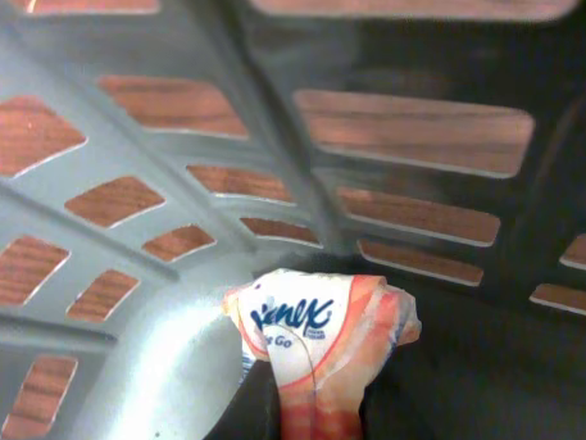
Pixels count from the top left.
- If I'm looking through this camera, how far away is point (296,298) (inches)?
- Its depth is about 3.5 inches.
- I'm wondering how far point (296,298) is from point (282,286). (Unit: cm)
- About 0.4 centimetres.
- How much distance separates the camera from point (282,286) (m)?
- It's 0.090 metres away.
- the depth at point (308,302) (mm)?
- I'd say 87 millimetres.
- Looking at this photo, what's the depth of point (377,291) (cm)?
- I'd say 8.5 centimetres.
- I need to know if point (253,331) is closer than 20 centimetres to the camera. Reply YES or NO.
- YES
